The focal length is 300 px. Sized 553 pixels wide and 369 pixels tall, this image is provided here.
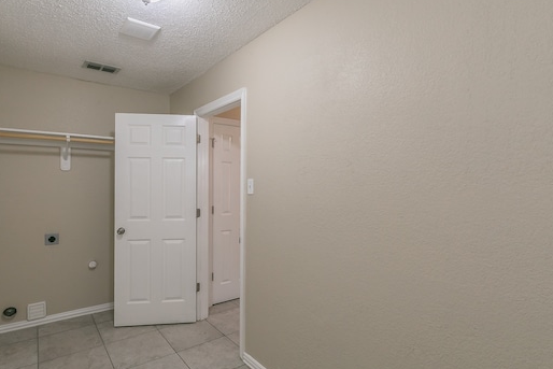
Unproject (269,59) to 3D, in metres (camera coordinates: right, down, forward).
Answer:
(-0.06, -0.87, 2.12)

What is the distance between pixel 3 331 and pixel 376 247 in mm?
3223

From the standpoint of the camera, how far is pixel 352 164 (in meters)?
1.62

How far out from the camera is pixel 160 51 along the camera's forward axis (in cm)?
241

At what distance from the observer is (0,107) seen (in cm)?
253

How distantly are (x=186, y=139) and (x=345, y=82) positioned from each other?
1.80 metres

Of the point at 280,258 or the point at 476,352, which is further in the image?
the point at 280,258

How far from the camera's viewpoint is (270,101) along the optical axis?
2111mm

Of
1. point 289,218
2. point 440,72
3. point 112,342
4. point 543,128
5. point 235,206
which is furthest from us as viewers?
point 235,206

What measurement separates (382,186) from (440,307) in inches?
21.5

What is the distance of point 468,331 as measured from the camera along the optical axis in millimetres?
1221

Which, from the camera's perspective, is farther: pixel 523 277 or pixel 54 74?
pixel 54 74

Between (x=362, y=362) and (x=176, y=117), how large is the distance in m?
2.46

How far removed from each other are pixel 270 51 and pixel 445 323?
6.03 ft

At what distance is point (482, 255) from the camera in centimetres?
119

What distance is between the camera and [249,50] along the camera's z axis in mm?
2307

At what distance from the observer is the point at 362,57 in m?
1.56

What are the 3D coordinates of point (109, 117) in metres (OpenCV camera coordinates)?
(-1.80, -0.72, 3.11)

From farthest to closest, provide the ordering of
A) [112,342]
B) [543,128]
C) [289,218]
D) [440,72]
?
[112,342] → [289,218] → [440,72] → [543,128]

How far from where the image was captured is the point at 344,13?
5.38 feet

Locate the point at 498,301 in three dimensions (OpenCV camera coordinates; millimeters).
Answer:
(774, 412, 1149)

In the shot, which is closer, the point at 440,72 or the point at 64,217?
the point at 440,72

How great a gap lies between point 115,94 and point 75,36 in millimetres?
1100
